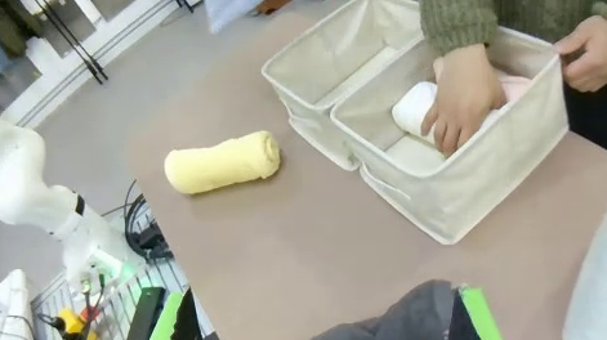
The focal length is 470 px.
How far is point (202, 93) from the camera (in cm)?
114.7
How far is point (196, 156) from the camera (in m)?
0.846
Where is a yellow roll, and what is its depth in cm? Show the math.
Pixel: (244, 159)
Opposite edges: (218, 144), (227, 184)
Size in pixels = sqrt((227 - 218)^2 + (184 - 144)^2) = 41 px
True size ≈ 7.5 cm
Depth = focal length * true size / size in pixels = 470 * 7.5 / 41 = 86.0 cm
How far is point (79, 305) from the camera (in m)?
0.999
